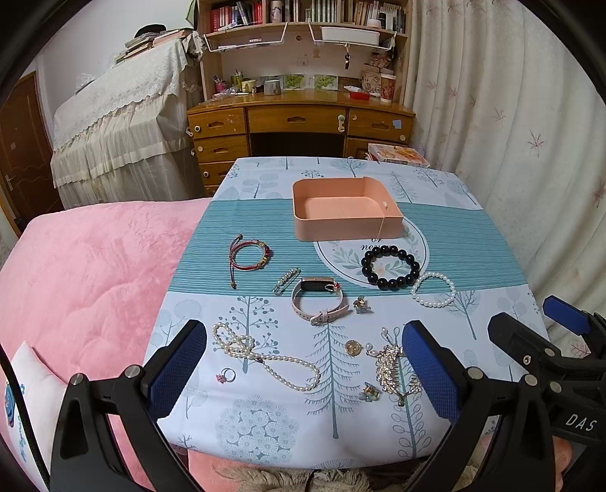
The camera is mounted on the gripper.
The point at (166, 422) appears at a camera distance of 188 mm.
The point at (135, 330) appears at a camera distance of 391 mm.
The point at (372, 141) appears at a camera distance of 1041 mm.
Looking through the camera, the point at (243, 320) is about 287 mm away.
